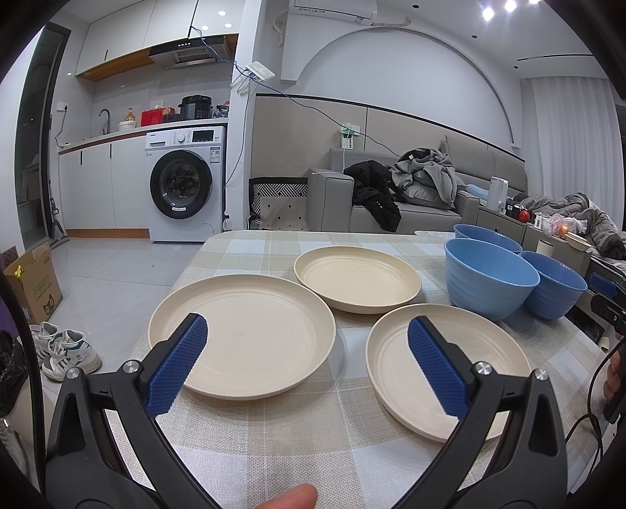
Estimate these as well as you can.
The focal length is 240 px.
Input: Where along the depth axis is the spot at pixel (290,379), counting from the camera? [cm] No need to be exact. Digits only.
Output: 20
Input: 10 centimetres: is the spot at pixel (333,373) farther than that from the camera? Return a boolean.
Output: True
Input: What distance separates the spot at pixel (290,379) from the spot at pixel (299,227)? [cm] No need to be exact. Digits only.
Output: 235
